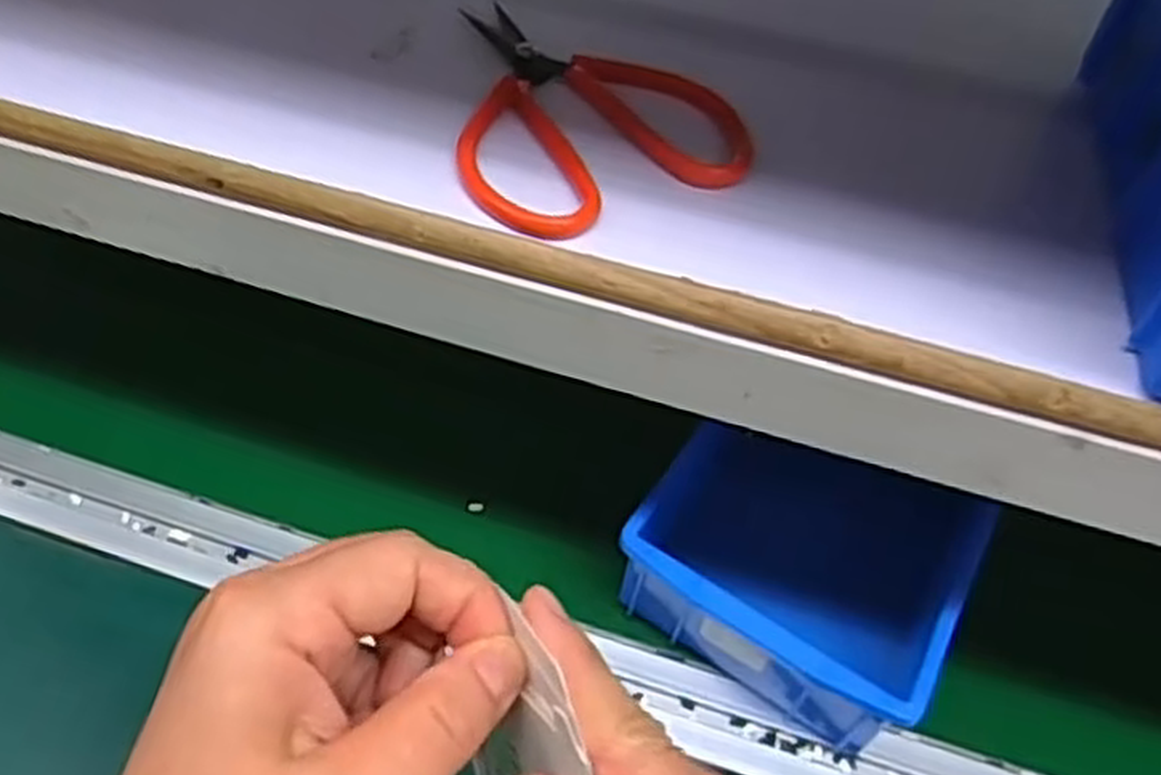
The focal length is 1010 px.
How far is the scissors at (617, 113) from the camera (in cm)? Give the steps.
Edge pixels: (459, 14), (748, 128)
Real span across the line of sight ≈ 11.0 cm
Span in the image = √((748 − 459)² + (128 − 14)²) = 311 px
Distance = focal length × real span ÷ span in the image = 1010 × 11.0 ÷ 311 = 35.7 cm
